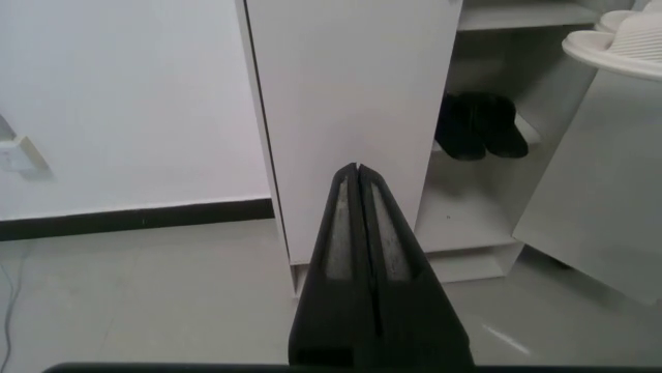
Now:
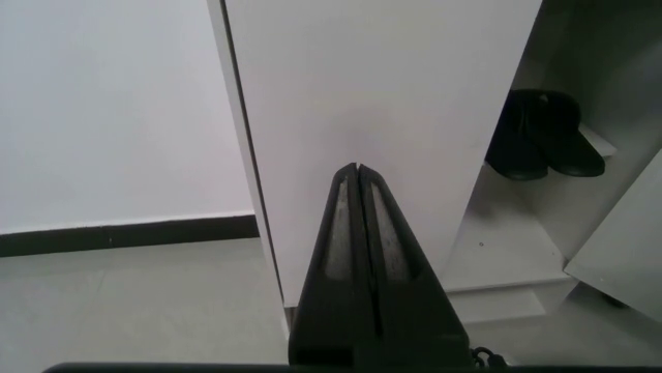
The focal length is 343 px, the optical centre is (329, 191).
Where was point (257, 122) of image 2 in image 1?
[277, 120]
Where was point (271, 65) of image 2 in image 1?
[287, 84]
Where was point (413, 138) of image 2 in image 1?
[382, 130]
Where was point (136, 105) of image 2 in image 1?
[172, 108]
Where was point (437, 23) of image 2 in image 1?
[392, 56]
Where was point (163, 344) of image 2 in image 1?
[194, 301]
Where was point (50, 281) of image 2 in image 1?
[96, 255]
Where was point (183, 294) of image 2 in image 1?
[207, 264]
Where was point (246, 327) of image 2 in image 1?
[261, 288]
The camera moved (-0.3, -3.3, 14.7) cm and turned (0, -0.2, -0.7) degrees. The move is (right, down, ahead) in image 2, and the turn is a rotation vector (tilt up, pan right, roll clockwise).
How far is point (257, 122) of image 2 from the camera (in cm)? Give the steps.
Same point in image 1: (277, 120)
Lens distortion: small
With the camera's turn undone = (277, 120) rotated by (0, 0.2, 0.7) degrees = (279, 119)
Shift in x = 279 - 257 = 22 px
Pixels from centre = 279 - 329 = -50 px
Depth = (focal length * move right - pixels from centre * move ahead) / shift = (343 * (-0.3) - (-50) * 14.7) / 22 = (-102.9 - (-735)) / 22 = 632.1 / 22 = 28.7 cm
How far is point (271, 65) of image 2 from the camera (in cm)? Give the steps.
Same point in image 1: (287, 84)
Lens distortion: small
With the camera's turn undone = (287, 84) rotated by (0, 0.2, 0.7) degrees = (290, 84)
Shift in x = 290 - 271 = 19 px
Pixels from centre = 290 - 329 = -39 px
Depth = (focal length * move right - pixels from centre * move ahead) / shift = (343 * (-0.3) - (-39) * 14.7) / 19 = (-102.9 - (-573.3)) / 19 = 470.4 / 19 = 24.8 cm
